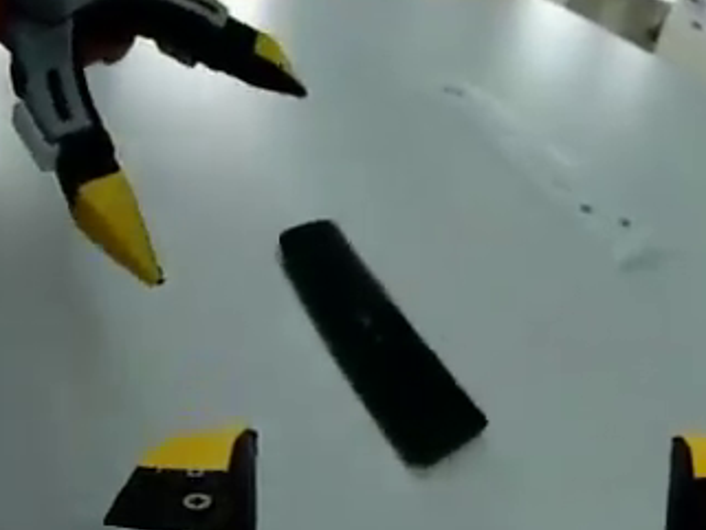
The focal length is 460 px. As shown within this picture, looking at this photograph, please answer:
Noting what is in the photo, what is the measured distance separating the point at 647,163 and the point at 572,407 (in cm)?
31.0

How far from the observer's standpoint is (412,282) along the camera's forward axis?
0.871 feet

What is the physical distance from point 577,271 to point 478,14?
609 mm

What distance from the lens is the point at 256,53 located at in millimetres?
239

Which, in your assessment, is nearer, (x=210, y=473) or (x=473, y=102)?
(x=210, y=473)

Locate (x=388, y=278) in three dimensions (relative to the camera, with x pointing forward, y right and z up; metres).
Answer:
(0.266, 0.020, -0.008)

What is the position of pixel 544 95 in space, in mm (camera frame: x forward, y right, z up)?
(472, 214, 193)

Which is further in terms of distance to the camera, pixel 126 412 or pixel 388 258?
pixel 388 258

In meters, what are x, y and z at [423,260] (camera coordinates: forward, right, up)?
(0.279, 0.042, 0.002)

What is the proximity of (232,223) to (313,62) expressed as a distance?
0.265 m

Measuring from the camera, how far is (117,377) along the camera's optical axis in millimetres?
208

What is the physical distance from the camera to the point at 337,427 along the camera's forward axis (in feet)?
0.665

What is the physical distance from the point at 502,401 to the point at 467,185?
0.177m

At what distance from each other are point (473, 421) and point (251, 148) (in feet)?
0.843

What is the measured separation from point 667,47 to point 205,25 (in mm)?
2654

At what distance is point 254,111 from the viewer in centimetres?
38.9

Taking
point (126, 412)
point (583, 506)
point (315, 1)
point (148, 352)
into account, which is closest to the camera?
point (583, 506)

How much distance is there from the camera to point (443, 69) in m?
0.492

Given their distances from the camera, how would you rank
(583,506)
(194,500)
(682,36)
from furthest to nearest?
1. (682,36)
2. (583,506)
3. (194,500)

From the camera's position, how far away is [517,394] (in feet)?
0.708

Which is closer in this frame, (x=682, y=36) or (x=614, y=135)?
(x=614, y=135)

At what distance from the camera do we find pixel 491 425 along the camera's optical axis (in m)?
0.204

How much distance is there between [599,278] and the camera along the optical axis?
10.85 inches
